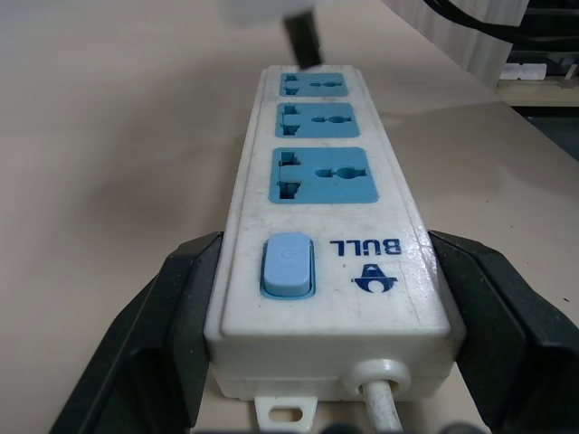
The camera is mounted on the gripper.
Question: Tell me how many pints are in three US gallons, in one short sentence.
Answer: There are 24 US pints in three US gallons.

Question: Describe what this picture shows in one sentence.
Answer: A white power strip with three blue outlets and a blue switch lies on a pale surface between two dark gripper fingers.

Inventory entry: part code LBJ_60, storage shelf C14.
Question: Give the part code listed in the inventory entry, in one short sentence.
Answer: The part code is LBJ_60.

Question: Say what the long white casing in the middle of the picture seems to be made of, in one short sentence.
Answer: It seems to be made of hard plastic.

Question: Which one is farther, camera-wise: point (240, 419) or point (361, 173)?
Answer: Point (361, 173).

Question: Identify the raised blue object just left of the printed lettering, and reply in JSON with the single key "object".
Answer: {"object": "switch"}

